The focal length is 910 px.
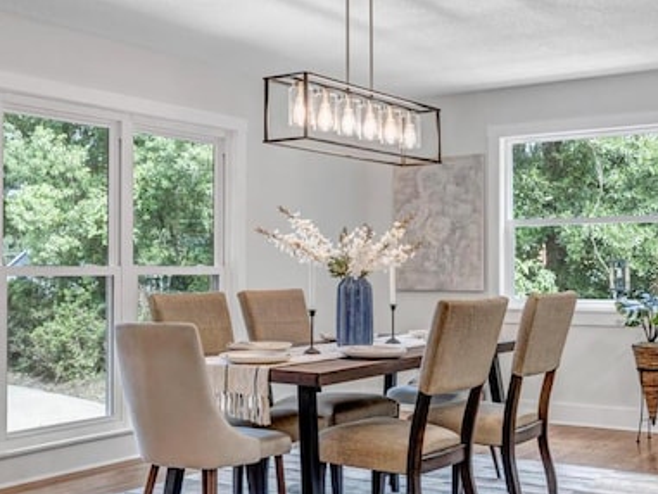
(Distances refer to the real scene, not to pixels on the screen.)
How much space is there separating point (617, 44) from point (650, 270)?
1673mm

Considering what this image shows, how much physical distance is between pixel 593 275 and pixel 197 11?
11.2 ft

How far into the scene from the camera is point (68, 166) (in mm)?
5027

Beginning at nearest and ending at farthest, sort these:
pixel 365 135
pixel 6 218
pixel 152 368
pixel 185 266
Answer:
pixel 152 368 < pixel 365 135 < pixel 6 218 < pixel 185 266

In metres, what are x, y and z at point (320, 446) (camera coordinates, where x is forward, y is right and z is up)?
(3.32, -0.03, -0.73)

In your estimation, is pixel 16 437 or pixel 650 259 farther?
pixel 650 259

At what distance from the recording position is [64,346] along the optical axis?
4993 millimetres

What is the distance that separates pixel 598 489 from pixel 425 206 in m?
3.13

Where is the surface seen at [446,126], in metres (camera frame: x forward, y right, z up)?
(7.08, 0.90, 0.92)

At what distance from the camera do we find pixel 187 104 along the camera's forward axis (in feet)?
18.7

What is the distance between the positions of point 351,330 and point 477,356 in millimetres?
720

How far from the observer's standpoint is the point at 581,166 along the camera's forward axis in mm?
6543

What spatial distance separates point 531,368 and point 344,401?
84 centimetres

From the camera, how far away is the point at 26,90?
4.69 meters

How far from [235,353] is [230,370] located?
29 cm

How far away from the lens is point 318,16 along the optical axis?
15.5 feet

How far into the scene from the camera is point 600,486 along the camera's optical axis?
4492 mm

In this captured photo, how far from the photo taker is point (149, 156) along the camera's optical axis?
5.53 metres

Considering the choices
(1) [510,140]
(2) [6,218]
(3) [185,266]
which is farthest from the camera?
(1) [510,140]

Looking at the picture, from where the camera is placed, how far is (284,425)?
3820 millimetres

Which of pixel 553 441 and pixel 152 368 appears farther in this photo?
pixel 553 441

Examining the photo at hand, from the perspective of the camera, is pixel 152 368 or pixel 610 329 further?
pixel 610 329

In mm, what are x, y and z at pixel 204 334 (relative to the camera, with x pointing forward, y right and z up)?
(4222, -577, -405)
